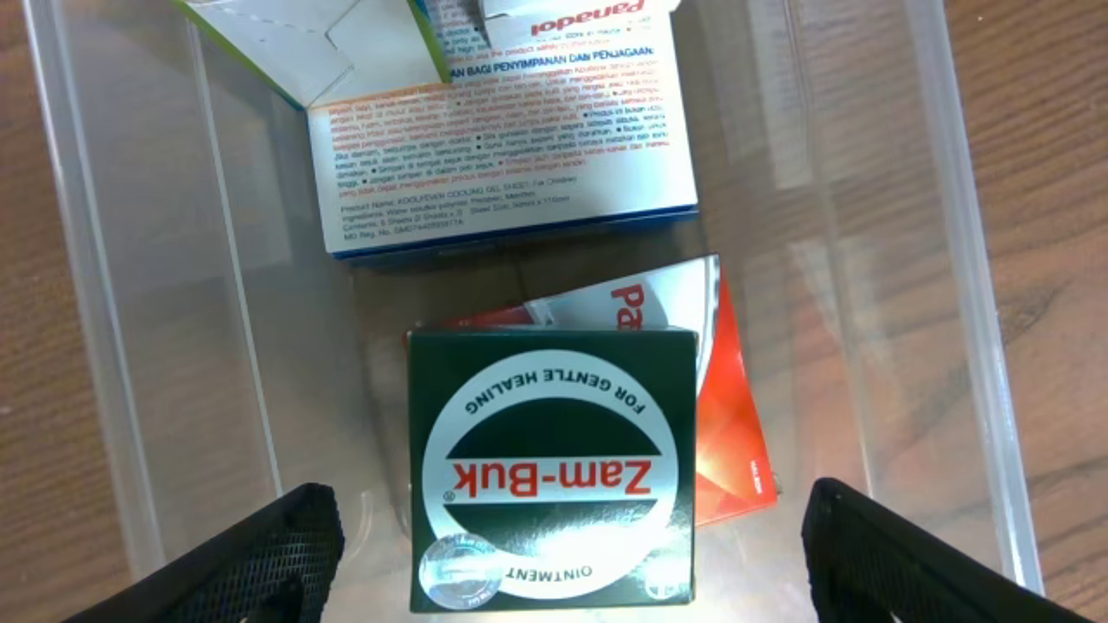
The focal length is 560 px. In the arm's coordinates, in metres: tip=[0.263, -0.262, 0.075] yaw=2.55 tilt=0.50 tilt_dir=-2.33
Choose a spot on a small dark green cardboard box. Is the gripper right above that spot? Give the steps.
Small dark green cardboard box: pixel (551, 416)
Spot straight below the gripper: (542, 472)
Offset right in the picture ≈ 0.001 m
Offset up in the picture ≈ 0.013 m
Picture right, in the arm's axes = (cos(yaw), sin(yaw)) = (cos(2.55), sin(2.55)) = (-0.830, 0.558)
Picture up, in the arm's axes = (-sin(yaw), cos(yaw)) = (-0.558, -0.830)
Move = offset right · picture right + offset up · picture up = 0.001 · (-0.830, 0.558) + 0.013 · (-0.558, -0.830) = (-0.008, -0.010) m
New position = tip + move = (0.263, -0.262) + (-0.008, -0.010) = (0.255, -0.272) m
Distance to move = √((-0.008)² + (-0.010)²) = 0.013 m
Lined up (within 0.02 m)? 0.013 < 0.02, so yes
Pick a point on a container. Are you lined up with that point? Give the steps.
Container: pixel (244, 331)
Spot straight below the gripper: (542, 472)
Offset right in the picture ≈ -0.090 m
Offset up in the picture ≈ 0.030 m
Picture right, in the arm's axes = (cos(yaw), sin(yaw)) = (cos(2.55), sin(2.55)) = (-0.830, 0.558)
Picture up, in the arm's axes = (-sin(yaw), cos(yaw)) = (-0.558, -0.830)
Move = offset right · picture right + offset up · picture up = -0.090 · (-0.830, 0.558) + 0.030 · (-0.558, -0.830) = (0.058, -0.075) m
New position = tip + move = (0.263, -0.262) + (0.058, -0.075) = (0.321, -0.337) m
Distance to move = √(0.058² + (-0.075)²) = 0.095 m
Lined up (within 0.02 m)? 0.095 ≥ 0.02, so no
